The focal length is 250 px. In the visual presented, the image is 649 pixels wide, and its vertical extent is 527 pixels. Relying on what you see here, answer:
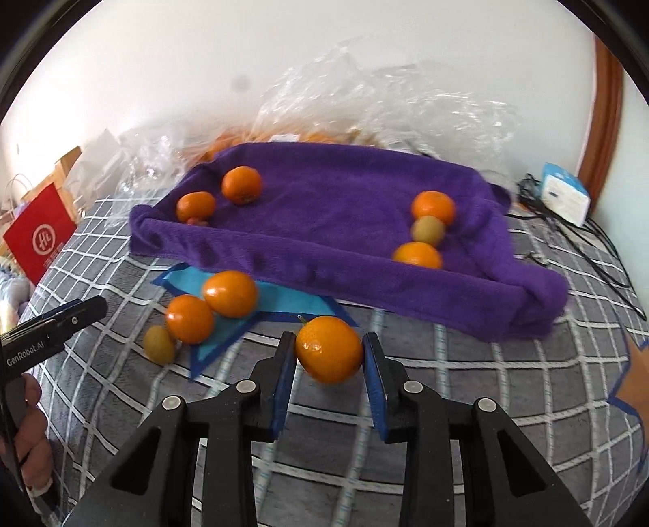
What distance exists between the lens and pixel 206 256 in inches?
7.06

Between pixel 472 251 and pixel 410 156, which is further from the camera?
pixel 410 156

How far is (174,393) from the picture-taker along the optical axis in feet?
0.39

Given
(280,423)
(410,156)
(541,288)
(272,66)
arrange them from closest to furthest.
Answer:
1. (280,423)
2. (541,288)
3. (410,156)
4. (272,66)

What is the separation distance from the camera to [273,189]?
0.891ft

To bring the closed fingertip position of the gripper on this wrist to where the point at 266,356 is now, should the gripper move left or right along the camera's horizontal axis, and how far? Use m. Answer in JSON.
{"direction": "left", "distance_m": 0.039}

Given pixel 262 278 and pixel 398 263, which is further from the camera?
pixel 262 278

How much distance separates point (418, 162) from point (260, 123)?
0.27 m

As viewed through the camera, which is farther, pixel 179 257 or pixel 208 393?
pixel 179 257

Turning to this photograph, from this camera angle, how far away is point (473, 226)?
0.645ft

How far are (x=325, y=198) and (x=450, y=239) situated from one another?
0.432ft

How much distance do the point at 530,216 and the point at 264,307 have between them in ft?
1.12

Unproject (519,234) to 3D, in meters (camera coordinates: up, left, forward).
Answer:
(0.045, -0.207, 0.211)

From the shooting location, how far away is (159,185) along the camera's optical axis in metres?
0.29

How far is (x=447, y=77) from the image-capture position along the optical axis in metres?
0.29

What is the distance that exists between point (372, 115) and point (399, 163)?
135 mm

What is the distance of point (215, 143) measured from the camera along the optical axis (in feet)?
1.08

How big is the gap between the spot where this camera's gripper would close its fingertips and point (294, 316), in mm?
41

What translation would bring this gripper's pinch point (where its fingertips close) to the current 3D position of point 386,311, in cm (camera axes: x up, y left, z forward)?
(1.3, -3.7, 3.3)

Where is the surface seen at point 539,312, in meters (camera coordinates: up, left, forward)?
(-0.024, -0.143, 0.124)

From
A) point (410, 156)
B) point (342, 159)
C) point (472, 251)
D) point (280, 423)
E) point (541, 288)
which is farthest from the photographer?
point (342, 159)

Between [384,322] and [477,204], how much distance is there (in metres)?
0.14

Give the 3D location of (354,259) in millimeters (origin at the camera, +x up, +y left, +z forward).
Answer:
(10, -15, 147)

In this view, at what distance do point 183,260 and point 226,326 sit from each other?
3.41 inches

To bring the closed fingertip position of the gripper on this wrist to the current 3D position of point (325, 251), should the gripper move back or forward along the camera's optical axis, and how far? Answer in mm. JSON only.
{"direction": "forward", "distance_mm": 21}

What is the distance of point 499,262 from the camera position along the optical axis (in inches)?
6.11

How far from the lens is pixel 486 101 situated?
236 mm
